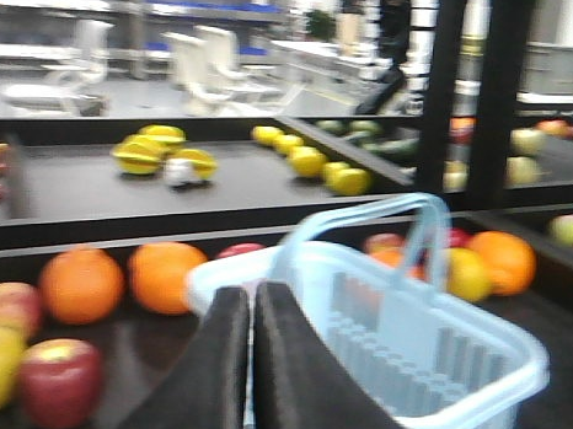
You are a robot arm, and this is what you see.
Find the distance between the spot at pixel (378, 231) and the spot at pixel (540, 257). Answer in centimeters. 24.0 cm
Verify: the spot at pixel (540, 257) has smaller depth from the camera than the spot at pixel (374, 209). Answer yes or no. No
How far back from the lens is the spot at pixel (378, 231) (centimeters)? 99.6 cm
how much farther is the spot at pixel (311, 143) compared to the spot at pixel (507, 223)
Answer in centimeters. 50.3 cm
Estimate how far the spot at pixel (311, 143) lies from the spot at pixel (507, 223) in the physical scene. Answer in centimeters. 61.9 cm
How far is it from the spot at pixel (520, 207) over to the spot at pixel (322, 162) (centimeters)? 43.0 cm
